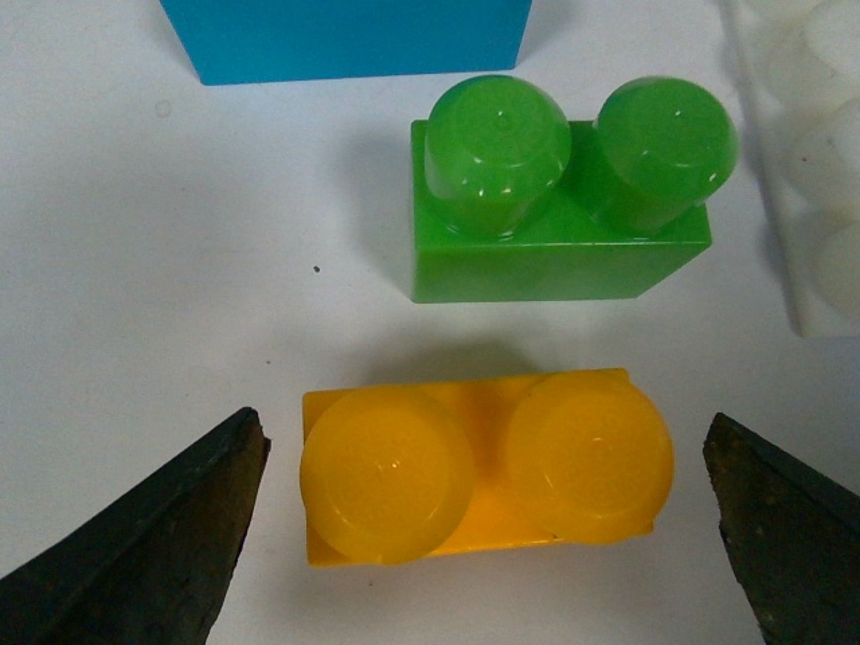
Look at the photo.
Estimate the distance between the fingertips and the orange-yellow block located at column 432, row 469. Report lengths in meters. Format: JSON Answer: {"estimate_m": 0.028}
